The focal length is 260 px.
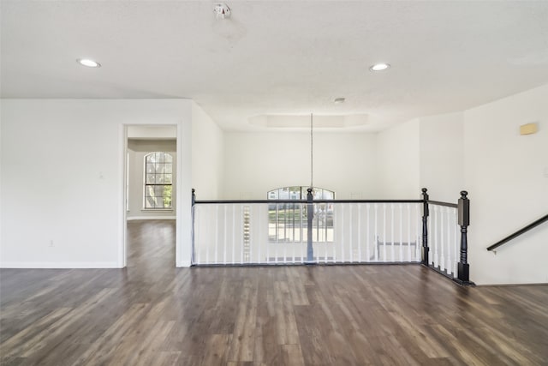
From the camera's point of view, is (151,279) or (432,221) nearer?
(151,279)

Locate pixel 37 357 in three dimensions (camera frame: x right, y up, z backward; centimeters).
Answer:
(-174, -128, -189)

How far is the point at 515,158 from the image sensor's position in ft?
12.6

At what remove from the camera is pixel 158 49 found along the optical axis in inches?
94.4

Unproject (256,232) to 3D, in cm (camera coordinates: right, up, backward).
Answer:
(-45, -128, -665)

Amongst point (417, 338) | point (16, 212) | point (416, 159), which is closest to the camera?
point (417, 338)

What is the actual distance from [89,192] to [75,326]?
221cm

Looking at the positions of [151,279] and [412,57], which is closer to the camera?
[412,57]

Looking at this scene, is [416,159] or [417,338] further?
[416,159]

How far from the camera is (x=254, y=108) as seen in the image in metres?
4.48

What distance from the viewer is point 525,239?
3.70 m

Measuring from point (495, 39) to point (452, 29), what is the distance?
1.62 ft

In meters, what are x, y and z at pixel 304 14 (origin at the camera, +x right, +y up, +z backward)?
(0.22, 1.23, -1.88)

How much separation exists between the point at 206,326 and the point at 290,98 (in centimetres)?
312

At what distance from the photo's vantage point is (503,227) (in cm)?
401

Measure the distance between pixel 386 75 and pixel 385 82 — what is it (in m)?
0.25

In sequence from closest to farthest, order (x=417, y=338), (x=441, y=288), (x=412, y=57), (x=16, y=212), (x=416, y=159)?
(x=417, y=338), (x=412, y=57), (x=441, y=288), (x=16, y=212), (x=416, y=159)

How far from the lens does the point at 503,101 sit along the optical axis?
13.0 feet

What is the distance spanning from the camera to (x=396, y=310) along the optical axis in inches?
101

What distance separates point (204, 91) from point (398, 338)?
3.53 m

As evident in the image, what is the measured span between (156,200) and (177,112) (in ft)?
21.5

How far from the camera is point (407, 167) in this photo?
5.62 metres

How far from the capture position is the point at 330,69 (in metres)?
2.86
